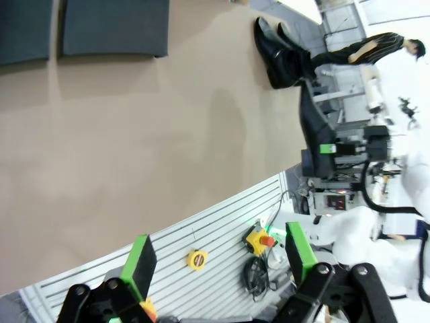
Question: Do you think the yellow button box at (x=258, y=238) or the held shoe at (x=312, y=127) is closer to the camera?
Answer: The held shoe.

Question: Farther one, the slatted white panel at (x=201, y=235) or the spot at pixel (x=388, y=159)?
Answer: The slatted white panel at (x=201, y=235).

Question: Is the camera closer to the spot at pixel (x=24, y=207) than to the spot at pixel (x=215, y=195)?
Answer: Yes.

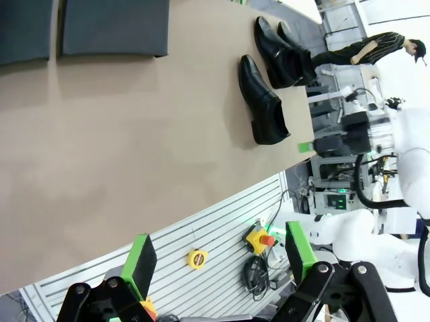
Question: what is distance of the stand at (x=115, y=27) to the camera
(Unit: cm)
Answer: About 36.7 cm.

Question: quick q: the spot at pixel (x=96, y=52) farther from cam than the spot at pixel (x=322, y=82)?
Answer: No.

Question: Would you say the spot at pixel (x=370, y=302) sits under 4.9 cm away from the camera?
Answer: No.

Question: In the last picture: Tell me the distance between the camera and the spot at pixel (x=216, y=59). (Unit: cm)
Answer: About 62.8 cm.

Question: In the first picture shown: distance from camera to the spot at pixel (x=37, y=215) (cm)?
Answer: About 33.8 cm.

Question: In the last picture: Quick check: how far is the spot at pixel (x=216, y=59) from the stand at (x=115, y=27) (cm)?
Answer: About 32.1 cm.

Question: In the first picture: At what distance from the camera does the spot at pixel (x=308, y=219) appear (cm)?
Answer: About 88.4 cm.

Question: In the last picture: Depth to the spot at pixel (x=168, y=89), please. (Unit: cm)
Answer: About 52.8 cm.

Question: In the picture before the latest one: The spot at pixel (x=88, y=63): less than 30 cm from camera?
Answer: No.

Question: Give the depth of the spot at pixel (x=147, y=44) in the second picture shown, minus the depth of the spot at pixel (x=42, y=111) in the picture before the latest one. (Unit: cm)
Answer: 7.2 cm.

